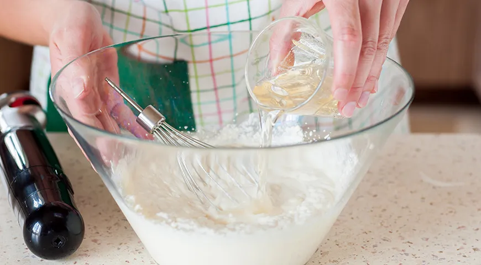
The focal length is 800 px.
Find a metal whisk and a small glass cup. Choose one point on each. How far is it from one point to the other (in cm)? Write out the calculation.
Metal whisk: at (197, 165), depth ≈ 52.1 cm
Small glass cup: at (292, 69), depth ≈ 57.7 cm
Offset in the image plane ≈ 9.4 cm
Depth offset = 57.7 - 52.1 = 5.6 cm
Total distance = sqrt(offset in the image plane^2 + depth offset^2) = sqrt(9.4^2 + 5.6^2) = 10.9 cm
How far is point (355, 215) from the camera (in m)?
0.609
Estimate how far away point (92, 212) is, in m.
0.611
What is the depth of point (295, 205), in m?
0.539
